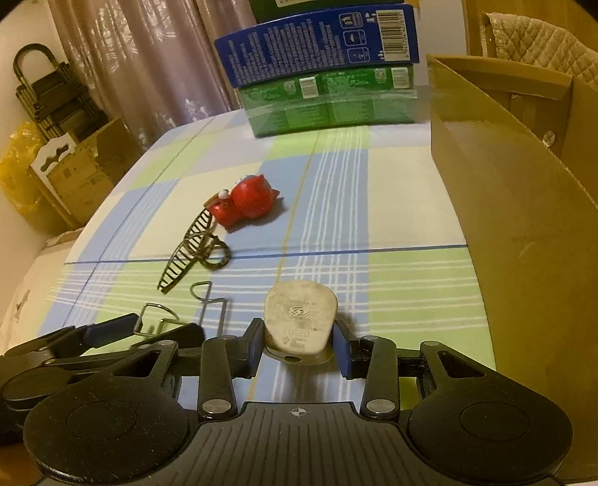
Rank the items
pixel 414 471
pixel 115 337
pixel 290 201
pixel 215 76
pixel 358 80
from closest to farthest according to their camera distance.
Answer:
pixel 414 471, pixel 115 337, pixel 290 201, pixel 358 80, pixel 215 76

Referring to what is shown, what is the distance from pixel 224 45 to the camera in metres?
0.310

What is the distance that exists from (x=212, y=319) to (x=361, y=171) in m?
0.228

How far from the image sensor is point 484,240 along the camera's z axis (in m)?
0.164

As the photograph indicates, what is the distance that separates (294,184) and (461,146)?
0.639ft

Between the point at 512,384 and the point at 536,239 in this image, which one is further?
the point at 536,239

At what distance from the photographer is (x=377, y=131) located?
366 millimetres

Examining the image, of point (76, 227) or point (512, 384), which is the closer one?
point (512, 384)

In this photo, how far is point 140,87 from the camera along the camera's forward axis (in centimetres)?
123.6

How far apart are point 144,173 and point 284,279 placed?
44.0 centimetres

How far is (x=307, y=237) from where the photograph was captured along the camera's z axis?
26.1cm

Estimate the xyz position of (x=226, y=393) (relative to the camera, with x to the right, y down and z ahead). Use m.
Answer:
(-0.018, 0.034, 0.063)

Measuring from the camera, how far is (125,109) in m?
1.350

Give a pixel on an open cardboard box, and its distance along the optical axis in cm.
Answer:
[523, 209], 10.0 cm

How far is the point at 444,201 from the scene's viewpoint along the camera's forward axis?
0.812ft

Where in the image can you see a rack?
[56,112]

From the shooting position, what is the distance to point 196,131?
567 mm

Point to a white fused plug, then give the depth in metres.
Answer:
(299,318), 0.133 metres

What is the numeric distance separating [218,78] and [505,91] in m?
1.414

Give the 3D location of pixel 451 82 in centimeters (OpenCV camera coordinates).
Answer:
(11.9, -13.7, 16.1)
